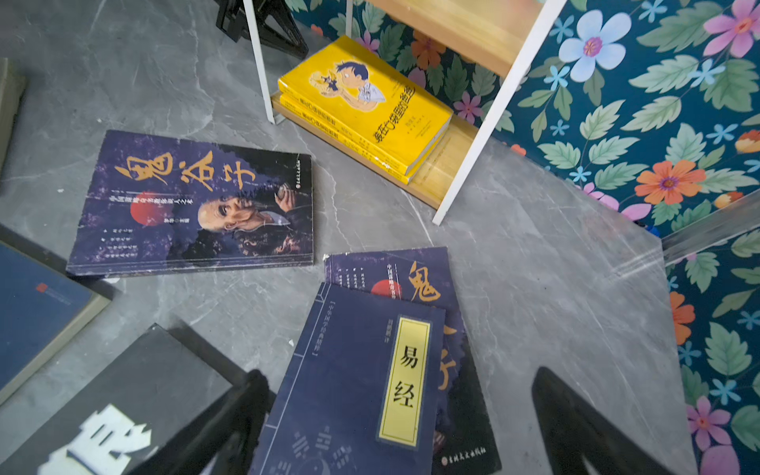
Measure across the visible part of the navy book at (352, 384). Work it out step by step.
Real span ≈ 12.9 cm
Edges: (284, 378), (436, 392)
Apparent span = √((436 − 284)² + (392 − 378)²) = 153 px
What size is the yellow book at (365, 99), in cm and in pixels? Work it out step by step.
Real span ≈ 21.8 cm
Edges: (307, 59), (432, 145)
Apparent span = √((432 − 307)² + (145 − 59)²) = 152 px
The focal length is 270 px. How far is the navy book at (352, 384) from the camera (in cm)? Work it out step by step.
Distance from the camera = focal length × real span / apparent span = 270 × 12.9 / 153 = 22.8 cm
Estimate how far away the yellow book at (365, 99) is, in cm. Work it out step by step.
Distance from the camera = focal length × real span / apparent span = 270 × 21.8 / 152 = 38.7 cm
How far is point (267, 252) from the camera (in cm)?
28.8
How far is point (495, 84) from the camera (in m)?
0.506
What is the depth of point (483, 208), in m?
0.424
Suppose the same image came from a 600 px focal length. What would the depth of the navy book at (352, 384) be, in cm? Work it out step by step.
Distance from the camera = focal length × real span / apparent span = 600 × 12.9 / 153 = 50.6 cm
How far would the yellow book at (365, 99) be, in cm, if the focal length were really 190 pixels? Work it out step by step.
Distance from the camera = focal length × real span / apparent span = 190 × 21.8 / 152 = 27.2 cm
